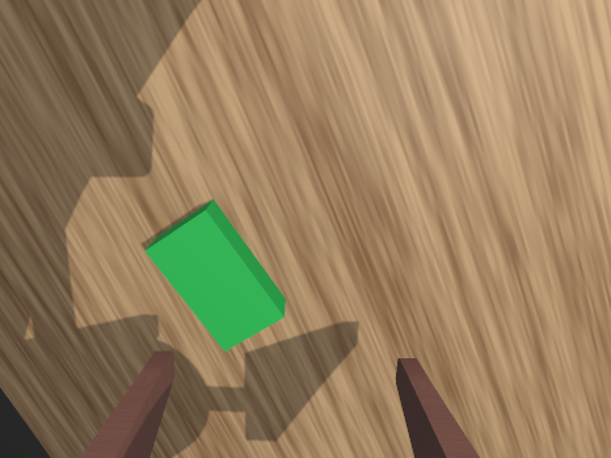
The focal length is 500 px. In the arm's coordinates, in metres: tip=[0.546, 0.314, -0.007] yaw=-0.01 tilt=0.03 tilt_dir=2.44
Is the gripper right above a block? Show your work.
Block: at (218, 276)
Going straight down, the gripper lands at: (288, 308)
Gap right in the picture ≈ -0.028 m
Gap up in the picture ≈ 0.022 m
Picture right, in the arm's axes = (cos(yaw), sin(yaw)) = (cos(-0.01), sin(-0.01)) = (1.000, -0.010)
Picture up, in the arm's axes = (-sin(yaw), cos(yaw)) = (0.010, 1.000)
Move = gap right × picture right + gap up × picture up = -0.028 × (1.000, -0.010) + 0.022 × (0.010, 1.000) = (-0.028, 0.022) m
Goal = tip + move = (0.546, 0.314) + (-0.028, 0.022) = (0.518, 0.336) m
Distance to move = √((-0.028)² + 0.022²) = 0.036 m
Lined up (within 0.02 m)? 0.036 ≥ 0.02, so no
